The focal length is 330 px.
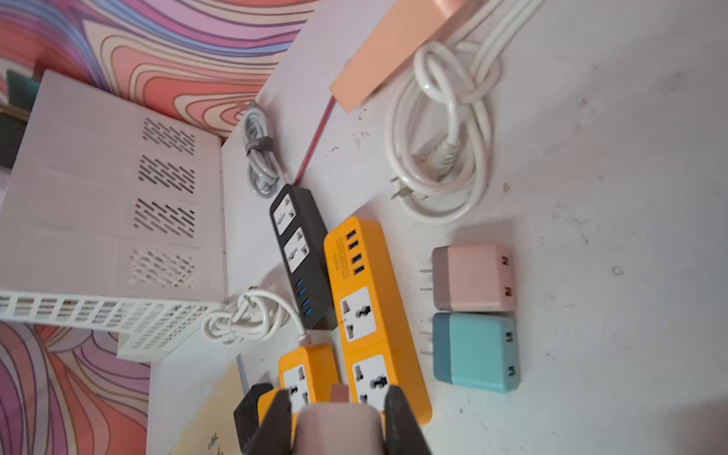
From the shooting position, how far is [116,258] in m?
0.415

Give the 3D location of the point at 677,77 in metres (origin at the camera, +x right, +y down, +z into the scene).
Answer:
(0.172, -0.077, 0.195)

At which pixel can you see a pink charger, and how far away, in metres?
(471, 277), 0.227 metres

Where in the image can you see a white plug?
(335,451)

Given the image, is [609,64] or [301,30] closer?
[609,64]

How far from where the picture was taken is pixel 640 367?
183 millimetres

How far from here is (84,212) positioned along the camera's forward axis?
16.16 inches

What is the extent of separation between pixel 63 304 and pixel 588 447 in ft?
1.695

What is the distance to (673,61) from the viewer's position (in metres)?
0.197

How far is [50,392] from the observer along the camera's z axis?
1.955ft

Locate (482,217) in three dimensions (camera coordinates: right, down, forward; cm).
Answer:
(8.7, -0.7, 25.6)

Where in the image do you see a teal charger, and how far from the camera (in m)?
(474, 352), 0.217 m

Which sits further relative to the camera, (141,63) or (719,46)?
(141,63)

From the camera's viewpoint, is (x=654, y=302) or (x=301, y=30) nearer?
(x=654, y=302)

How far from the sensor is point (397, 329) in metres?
0.270

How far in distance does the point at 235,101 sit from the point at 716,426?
2.170ft

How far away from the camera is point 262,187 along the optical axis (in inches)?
17.21

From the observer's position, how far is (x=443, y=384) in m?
0.252

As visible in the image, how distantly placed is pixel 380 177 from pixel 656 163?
0.660 ft

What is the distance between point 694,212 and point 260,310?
37.5cm
